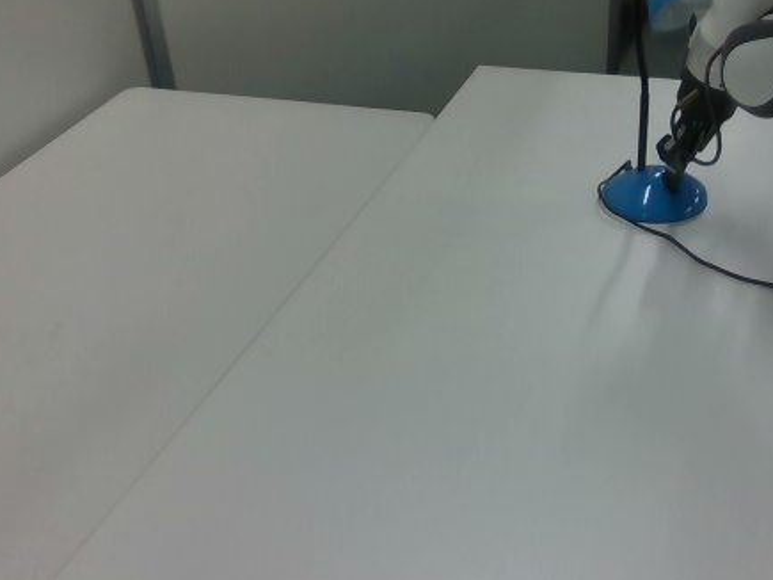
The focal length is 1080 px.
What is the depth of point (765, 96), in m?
1.12
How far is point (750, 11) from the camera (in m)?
1.19
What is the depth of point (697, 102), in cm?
130.4
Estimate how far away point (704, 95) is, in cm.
129.2
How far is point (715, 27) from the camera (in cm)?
123.0
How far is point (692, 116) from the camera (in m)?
1.32
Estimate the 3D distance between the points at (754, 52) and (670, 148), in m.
0.24
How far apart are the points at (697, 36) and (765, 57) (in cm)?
17.8
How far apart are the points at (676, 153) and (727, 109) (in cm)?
7.9
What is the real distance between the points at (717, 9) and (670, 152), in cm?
18.6
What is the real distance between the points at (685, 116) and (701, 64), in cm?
7.8
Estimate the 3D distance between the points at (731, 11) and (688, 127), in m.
0.17
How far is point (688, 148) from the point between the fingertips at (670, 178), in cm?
7.1
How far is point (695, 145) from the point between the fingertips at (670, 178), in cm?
8.5
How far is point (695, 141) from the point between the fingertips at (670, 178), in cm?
9.2
